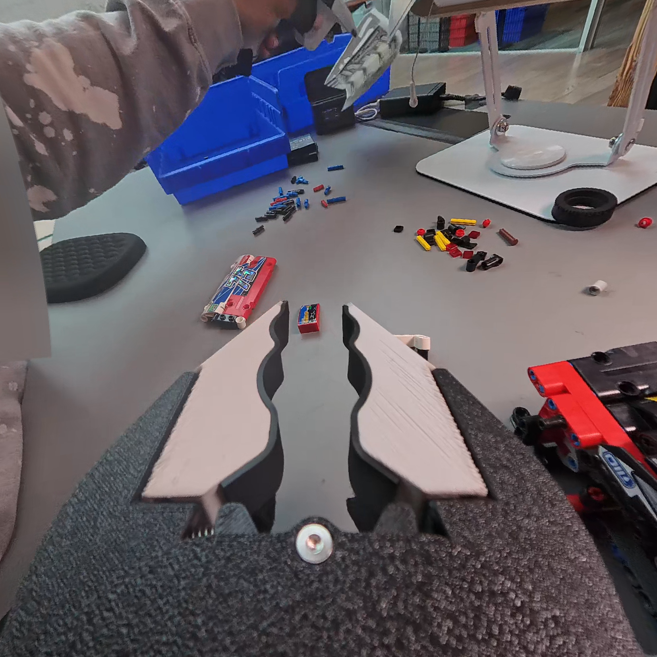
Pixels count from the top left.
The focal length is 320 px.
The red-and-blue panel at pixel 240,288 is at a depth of 30 cm.
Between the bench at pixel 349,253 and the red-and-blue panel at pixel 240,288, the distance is 11 cm.
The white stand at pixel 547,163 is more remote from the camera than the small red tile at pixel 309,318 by 9 cm.
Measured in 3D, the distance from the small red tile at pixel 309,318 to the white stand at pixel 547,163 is 31 cm.
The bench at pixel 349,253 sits 33 cm from the camera.
